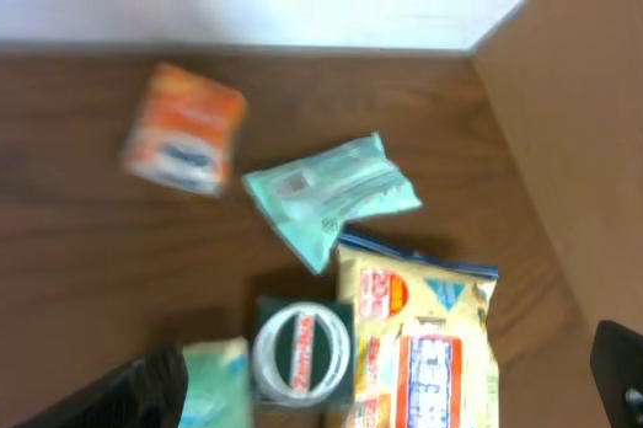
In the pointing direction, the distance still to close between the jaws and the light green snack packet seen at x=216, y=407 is 8.1 centimetres.
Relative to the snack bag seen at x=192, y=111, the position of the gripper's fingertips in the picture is lower.
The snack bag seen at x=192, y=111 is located 23.3 centimetres from the end effector's fingertips.
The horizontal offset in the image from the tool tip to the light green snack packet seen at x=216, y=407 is 8.7 centimetres left.
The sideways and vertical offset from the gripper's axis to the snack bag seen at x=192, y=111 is 12.3 centimetres left and 2.7 centimetres up.
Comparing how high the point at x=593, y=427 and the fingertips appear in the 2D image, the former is lower.
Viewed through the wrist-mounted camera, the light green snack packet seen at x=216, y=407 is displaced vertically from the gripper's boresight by 11.1 centimetres down.
